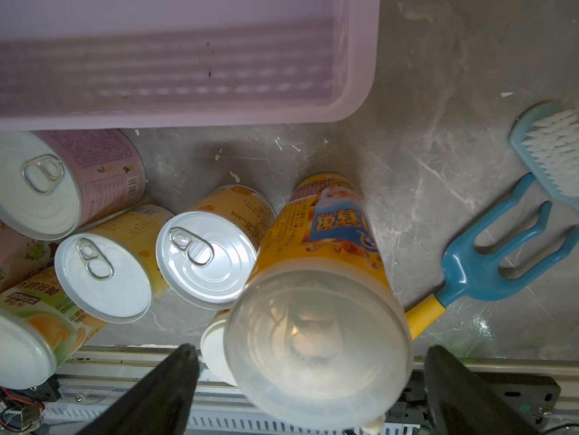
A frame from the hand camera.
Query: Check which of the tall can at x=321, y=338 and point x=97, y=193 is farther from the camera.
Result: point x=97, y=193
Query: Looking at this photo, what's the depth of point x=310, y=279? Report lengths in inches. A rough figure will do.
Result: It's 3in away.
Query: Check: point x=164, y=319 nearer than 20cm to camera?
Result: no
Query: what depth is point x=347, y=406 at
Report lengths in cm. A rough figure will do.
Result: Close to 8cm.
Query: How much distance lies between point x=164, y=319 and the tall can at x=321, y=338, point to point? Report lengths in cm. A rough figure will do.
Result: It's about 27cm.
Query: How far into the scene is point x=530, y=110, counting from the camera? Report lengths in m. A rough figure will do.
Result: 0.16m from the camera.
